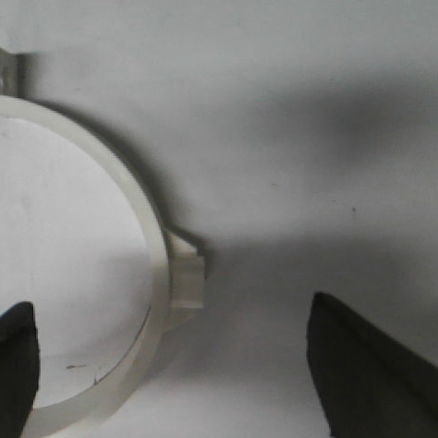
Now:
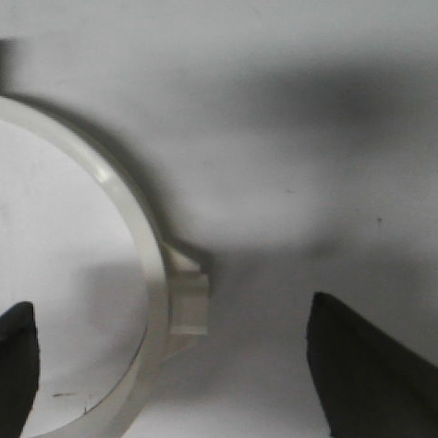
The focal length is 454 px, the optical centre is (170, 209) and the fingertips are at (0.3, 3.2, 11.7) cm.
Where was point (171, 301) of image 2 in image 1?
[172, 280]
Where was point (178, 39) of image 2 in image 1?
[180, 54]
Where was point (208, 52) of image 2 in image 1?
[206, 65]
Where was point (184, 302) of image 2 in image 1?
[183, 279]
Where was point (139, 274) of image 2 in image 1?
[144, 261]
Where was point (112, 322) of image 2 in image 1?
[120, 301]
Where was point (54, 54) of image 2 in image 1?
[72, 66]
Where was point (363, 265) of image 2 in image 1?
[349, 253]
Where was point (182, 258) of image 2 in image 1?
[181, 241]
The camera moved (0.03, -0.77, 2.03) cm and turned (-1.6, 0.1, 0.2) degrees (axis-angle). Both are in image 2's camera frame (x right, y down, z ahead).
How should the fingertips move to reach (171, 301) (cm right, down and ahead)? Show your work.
In image 1: (172, 280)
Lens distortion: small
With the camera's turn undone = (172, 280) rotated by (1.6, -0.1, -0.2) degrees = (171, 267)
Disparity in y = 267 − 301 = -34 px
Pixels from centre = 267 − 209 = 58 px
Depth = (focal length × move down − pixels from centre × move ahead) / disparity = (454 × (-0.77) − 58 × 2.03) / (-34) = (-349.58 − 117.74) / (-34) = -467.32 / (-34) = 13.7 cm
Right of the camera = (x − centre x) × depth / focal length = (171 − 170) × 13.7 / 454 = 0.0 cm
Down from the camera = (y − centre y) × depth / focal length = (301 − 209) × 13.7 / 454 = 2.8 cm
Offset = (right, down, depth) − fingertips = (0.0, 2.8, 13.7) − (0.3, 3.2, 11.7) = (-0.3, -0.4, 2.0) cm
Between the fingers? no
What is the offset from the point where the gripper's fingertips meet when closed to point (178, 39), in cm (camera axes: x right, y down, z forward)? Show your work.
In image 1: (180, 54)
Lens distortion: small
With the camera's turn undone = (180, 54) rotated by (1.6, -0.1, -0.2) degrees = (179, 40)
Disparity in x = 179 − 178 = 1 px, too small to triangulate
Depth by eye ≈ 14.0 cm
Right of the camera = (x − centre x) × depth / focal length = (178 − 170) × 14.0 / 454 = 0.2 cm
Down from the camera = (y − centre y) × depth / focal length = (39 − 209) × 14.0 / 454 = -5.2 cm
Offset = (right, down, depth) − fingertips = (0.2, -5.2, 14.0) − (0.3, 3.2, 11.7) = (-0.1, -8.4, 2.3) cm
Between the fingers? no
